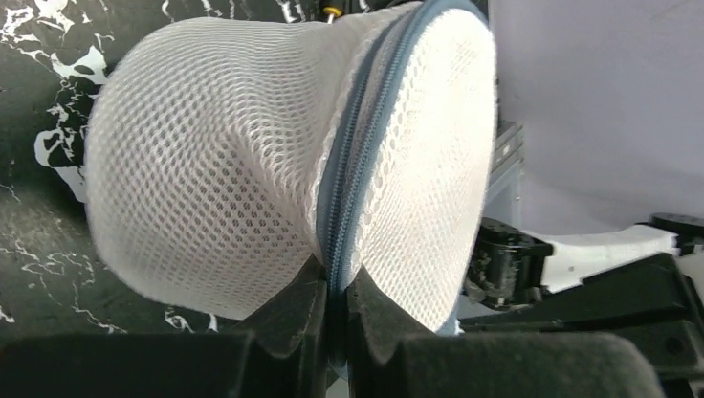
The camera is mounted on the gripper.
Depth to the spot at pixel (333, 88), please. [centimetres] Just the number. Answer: 13
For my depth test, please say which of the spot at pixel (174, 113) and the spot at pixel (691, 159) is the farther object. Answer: spot at pixel (691, 159)
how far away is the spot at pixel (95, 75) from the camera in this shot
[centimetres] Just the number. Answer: 24
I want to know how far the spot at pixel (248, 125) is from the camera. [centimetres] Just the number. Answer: 14
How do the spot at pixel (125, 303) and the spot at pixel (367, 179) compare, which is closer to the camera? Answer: spot at pixel (367, 179)
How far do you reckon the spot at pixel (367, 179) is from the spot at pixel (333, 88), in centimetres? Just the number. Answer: 3
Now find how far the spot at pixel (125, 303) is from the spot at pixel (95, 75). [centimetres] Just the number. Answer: 15
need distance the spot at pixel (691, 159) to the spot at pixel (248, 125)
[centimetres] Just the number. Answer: 62
